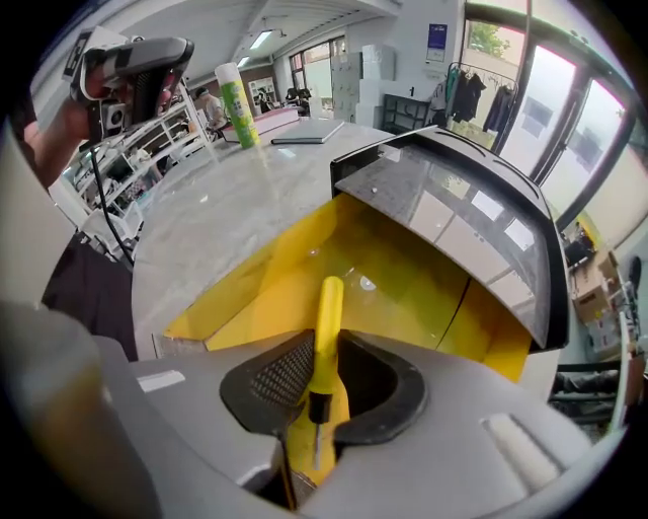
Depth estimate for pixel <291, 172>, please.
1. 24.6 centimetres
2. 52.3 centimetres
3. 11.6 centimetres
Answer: 1
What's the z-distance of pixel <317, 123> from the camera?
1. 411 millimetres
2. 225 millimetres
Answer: 1
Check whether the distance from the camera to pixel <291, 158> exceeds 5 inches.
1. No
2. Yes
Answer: 2
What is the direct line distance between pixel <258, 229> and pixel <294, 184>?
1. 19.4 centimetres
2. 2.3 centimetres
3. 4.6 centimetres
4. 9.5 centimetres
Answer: 4
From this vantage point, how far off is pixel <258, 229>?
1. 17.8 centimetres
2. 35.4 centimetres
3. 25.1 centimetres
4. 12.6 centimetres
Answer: 1
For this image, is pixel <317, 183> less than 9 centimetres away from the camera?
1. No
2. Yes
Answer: 1
